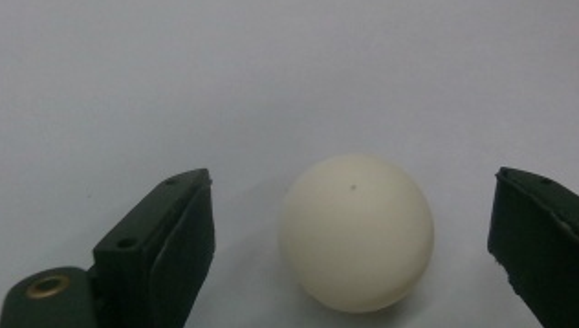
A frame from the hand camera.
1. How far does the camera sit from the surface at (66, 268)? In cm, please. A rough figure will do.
7 centimetres
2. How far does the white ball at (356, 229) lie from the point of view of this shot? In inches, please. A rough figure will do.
3 inches
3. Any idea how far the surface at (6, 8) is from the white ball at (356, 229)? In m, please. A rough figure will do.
0.18 metres
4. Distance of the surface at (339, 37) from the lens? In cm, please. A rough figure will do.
18 centimetres
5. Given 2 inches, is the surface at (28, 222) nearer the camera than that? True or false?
false
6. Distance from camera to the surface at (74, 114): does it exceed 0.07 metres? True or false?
true
